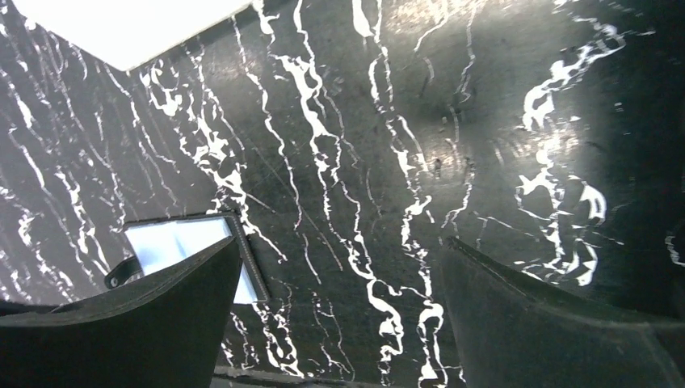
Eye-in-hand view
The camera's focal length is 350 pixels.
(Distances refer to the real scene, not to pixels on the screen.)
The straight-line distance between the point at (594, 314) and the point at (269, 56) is 9.8 in.
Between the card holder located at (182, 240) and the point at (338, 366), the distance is 8.3 in.
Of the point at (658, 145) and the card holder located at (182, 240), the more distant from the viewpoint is the card holder located at (182, 240).
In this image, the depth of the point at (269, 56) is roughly 10.1 in.
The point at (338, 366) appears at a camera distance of 14.7 in.
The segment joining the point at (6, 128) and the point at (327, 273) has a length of 15.3 in.
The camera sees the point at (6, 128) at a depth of 15.1 in.
